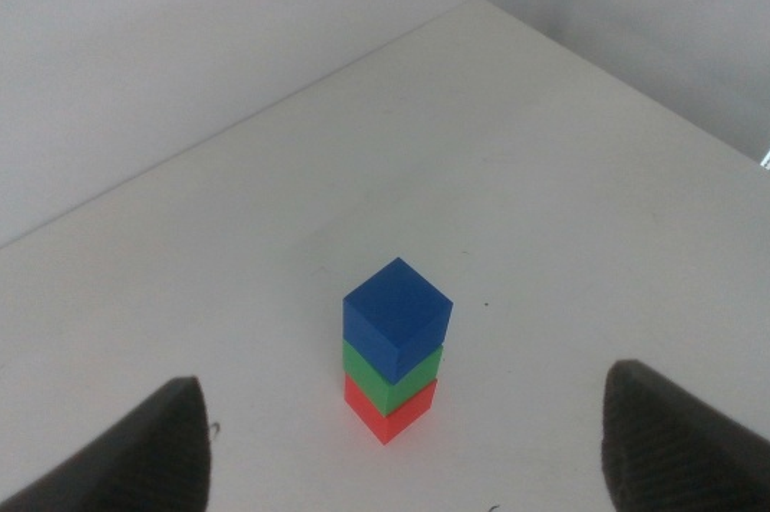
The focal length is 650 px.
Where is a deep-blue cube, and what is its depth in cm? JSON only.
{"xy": [396, 308], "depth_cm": 38.7}
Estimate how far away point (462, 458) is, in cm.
50.3
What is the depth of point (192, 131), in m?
0.683
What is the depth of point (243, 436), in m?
0.509
